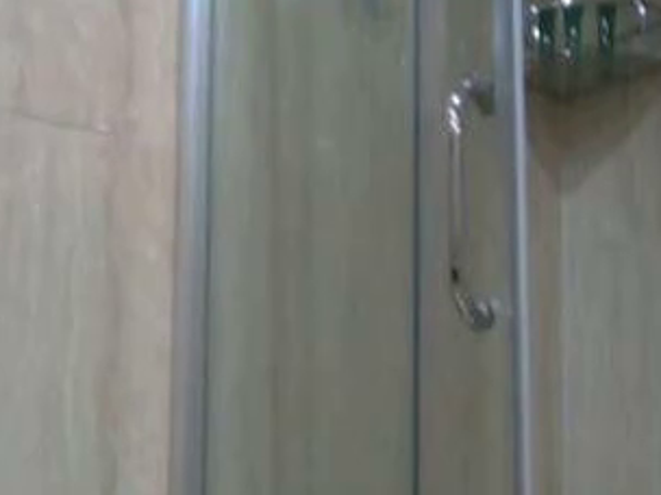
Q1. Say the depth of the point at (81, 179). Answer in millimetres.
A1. 842mm

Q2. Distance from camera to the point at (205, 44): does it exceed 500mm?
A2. Yes

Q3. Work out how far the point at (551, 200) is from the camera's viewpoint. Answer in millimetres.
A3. 1471mm

